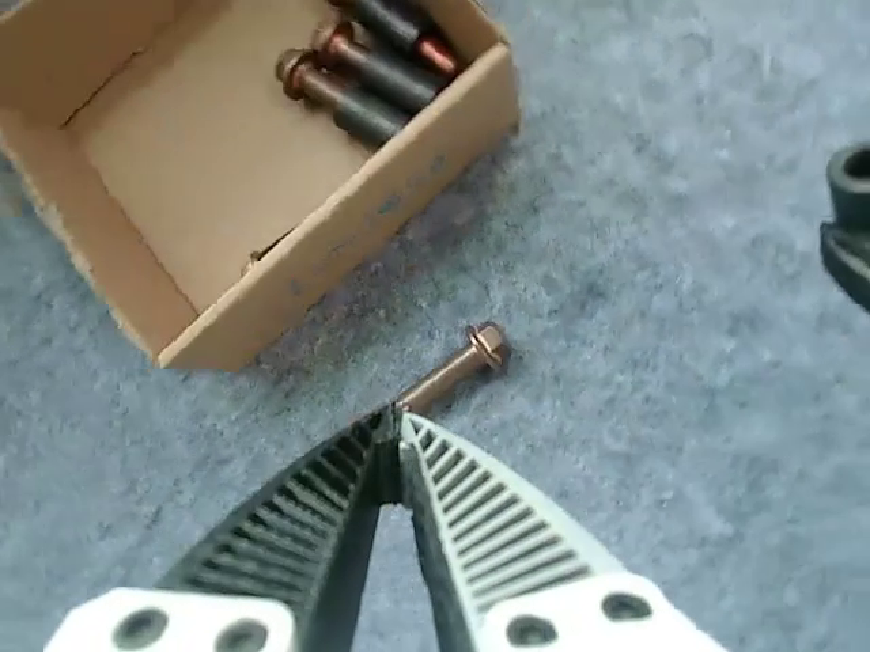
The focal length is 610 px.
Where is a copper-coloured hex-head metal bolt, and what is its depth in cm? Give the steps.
Pixel: (487, 349)
Opposite edges: (401, 394), (505, 337)
Size in the image = sqrt((505 - 401)^2 + (394 - 337)^2) = 119 px
Actual size: about 4.5 cm
Depth = focal length * actual size / size in the image = 610 * 4.5 / 119 = 23.1 cm
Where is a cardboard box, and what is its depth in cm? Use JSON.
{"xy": [161, 150], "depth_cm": 27.1}
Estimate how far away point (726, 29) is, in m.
0.230
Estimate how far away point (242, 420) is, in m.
0.250
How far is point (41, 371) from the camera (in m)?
0.275
